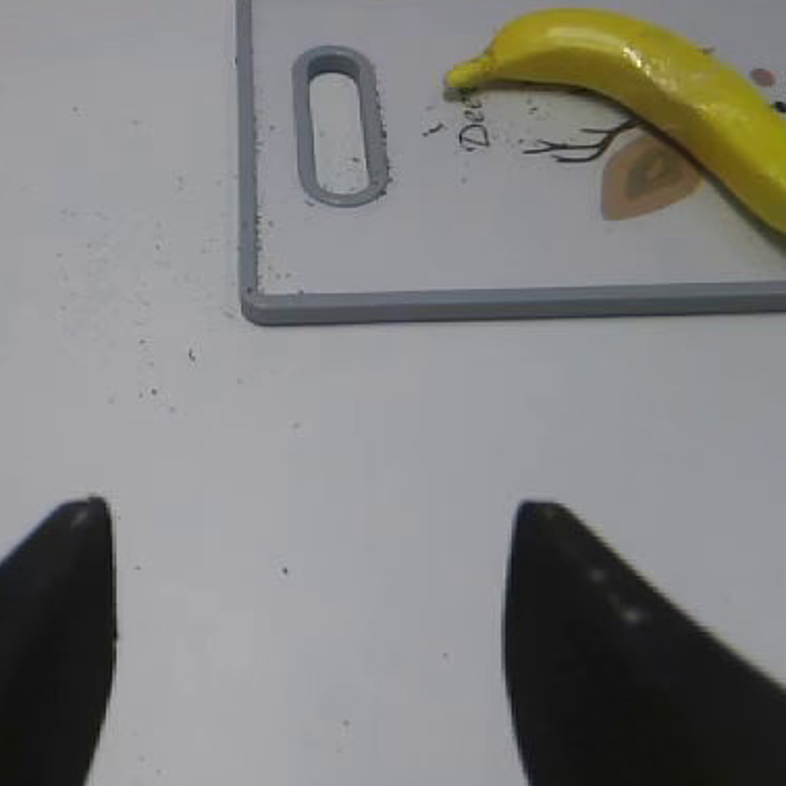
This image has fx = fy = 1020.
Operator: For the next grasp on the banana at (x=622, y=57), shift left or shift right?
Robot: right
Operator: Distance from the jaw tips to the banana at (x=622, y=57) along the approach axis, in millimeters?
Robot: approximately 372 mm
